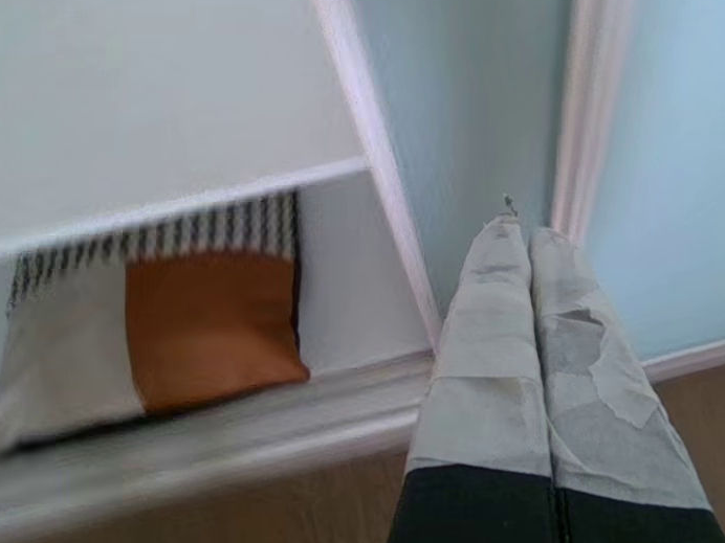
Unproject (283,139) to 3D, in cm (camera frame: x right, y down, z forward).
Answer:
(-5.4, -9.4, 49.3)

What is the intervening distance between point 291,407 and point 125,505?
27.1 centimetres

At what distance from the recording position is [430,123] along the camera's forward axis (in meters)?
0.44

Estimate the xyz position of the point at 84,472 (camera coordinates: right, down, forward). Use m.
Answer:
(-0.375, 0.276, 0.978)

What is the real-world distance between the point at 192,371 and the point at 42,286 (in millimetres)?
253

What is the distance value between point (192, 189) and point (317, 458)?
0.56 metres

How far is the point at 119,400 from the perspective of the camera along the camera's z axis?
2.890 feet

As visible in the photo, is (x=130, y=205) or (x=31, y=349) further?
(x=31, y=349)

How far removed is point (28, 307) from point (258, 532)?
42.9cm

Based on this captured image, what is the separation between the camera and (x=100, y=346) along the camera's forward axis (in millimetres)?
891

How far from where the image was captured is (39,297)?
93.6cm

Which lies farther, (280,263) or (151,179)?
(280,263)

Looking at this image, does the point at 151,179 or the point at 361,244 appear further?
the point at 361,244

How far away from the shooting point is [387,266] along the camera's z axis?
1.00 m

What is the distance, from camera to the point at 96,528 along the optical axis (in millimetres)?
1022

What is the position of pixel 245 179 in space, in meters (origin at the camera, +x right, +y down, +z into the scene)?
(-0.084, -0.068, 0.515)

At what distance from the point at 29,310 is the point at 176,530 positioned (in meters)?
0.36

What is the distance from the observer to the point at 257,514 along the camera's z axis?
0.99 m

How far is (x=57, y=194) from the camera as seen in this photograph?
1.699 ft

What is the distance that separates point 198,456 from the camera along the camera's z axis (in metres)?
0.96

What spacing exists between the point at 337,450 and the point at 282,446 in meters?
0.08
